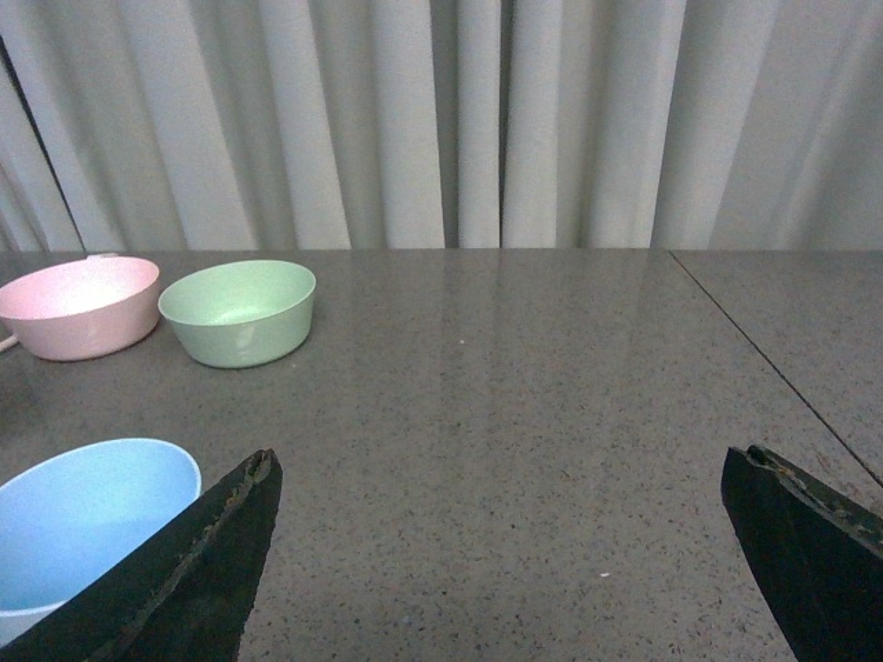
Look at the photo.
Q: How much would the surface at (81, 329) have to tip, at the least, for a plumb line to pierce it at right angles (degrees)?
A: 76 degrees
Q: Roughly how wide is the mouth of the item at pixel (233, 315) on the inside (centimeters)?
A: 11.6cm
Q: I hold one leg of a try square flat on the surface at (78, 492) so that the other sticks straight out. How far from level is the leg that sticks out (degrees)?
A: 7 degrees
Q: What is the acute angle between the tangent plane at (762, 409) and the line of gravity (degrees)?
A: 90 degrees
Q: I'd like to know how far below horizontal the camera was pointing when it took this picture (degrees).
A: 29 degrees
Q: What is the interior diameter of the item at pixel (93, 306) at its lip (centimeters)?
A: 10.9cm
